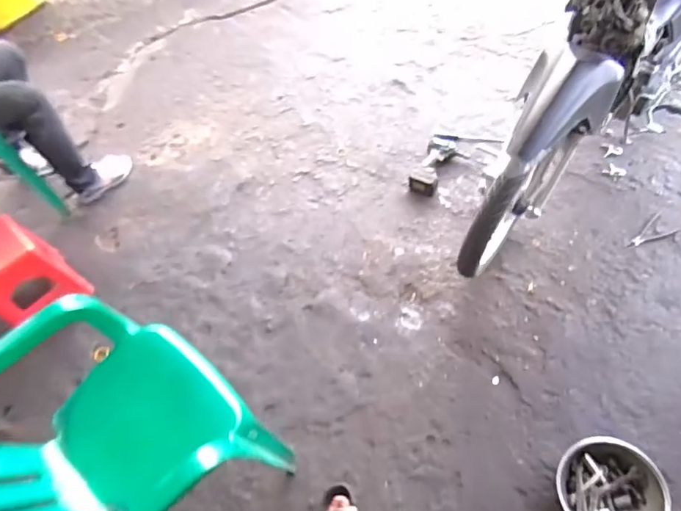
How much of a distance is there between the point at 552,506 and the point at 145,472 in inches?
40.77

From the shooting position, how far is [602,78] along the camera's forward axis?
1145 millimetres

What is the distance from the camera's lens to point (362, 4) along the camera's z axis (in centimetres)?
260.6

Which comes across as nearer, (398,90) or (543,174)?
(543,174)

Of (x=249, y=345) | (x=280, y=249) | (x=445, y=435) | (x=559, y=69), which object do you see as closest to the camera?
(x=559, y=69)

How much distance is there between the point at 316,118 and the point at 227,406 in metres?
1.469

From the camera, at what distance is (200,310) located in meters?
1.653

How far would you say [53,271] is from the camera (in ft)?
5.307

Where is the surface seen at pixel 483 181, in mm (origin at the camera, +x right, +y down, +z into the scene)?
(450, -226, 1442)

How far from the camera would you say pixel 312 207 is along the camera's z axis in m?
1.867

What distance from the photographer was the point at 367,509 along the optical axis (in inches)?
48.80

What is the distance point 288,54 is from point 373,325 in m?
1.564

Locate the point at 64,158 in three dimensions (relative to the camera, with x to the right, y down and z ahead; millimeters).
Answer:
(-1060, -364, 1828)

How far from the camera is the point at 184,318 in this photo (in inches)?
64.18

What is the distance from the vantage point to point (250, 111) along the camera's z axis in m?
2.232

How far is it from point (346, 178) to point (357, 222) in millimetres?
243

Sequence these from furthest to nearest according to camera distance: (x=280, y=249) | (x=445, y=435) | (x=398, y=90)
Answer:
1. (x=398, y=90)
2. (x=280, y=249)
3. (x=445, y=435)

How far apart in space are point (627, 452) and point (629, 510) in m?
0.146

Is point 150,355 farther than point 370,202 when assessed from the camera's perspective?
No

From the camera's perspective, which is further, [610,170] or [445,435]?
[610,170]

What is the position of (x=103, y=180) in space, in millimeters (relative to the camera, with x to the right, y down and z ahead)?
(-1000, -307, 1996)

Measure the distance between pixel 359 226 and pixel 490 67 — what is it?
1.064 metres

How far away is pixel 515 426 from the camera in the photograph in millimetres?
1326
